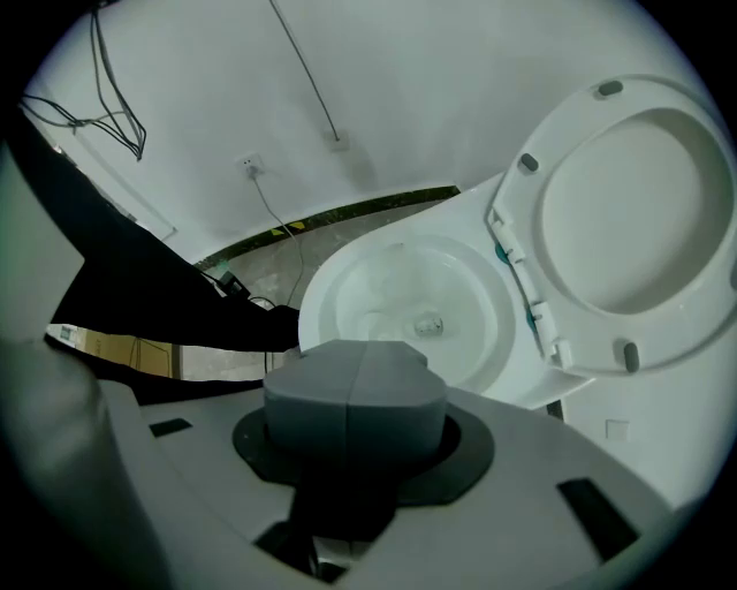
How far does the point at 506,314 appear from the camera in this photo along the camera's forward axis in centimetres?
28.3

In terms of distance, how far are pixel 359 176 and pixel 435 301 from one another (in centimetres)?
60.4

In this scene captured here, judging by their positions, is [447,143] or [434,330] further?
[447,143]

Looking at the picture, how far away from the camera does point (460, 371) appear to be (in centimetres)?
30.8

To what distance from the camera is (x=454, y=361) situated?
1.102 feet

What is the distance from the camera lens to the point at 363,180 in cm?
68.6

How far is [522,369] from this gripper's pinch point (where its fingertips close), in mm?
297

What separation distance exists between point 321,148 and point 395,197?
0.429 m

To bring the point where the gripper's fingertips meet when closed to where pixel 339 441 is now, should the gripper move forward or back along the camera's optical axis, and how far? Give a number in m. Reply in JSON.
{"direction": "back", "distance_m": 0.053}

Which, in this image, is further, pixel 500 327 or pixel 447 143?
pixel 447 143

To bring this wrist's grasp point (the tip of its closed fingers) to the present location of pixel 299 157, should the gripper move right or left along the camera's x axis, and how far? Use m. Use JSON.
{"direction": "left", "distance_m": 0.246}

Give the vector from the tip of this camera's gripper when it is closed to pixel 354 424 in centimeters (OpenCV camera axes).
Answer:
(0.2, -0.5, -5.2)

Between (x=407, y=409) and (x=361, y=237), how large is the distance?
31.4cm

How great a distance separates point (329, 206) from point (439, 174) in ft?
1.870

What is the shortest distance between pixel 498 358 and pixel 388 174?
79.2 centimetres

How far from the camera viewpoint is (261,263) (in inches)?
31.76

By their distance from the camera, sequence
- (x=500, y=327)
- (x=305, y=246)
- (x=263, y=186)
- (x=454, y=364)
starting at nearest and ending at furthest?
(x=500, y=327) < (x=454, y=364) < (x=263, y=186) < (x=305, y=246)

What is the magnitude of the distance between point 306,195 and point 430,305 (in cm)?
66.8

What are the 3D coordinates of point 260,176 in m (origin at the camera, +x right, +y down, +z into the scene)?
(-0.411, -0.440, 0.527)

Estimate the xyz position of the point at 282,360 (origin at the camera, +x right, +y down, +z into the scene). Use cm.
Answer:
(-36.3, 28.6, 66.1)

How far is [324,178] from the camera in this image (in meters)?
0.628

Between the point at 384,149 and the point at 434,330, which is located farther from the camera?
the point at 384,149

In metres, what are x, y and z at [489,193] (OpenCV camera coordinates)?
(0.243, -0.199, 0.278)

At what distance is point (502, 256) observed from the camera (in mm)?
285

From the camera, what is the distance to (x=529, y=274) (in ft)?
0.798

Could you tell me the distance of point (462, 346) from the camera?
0.355 m

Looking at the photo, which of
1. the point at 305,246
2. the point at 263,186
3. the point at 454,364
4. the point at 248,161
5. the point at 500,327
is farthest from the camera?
the point at 305,246
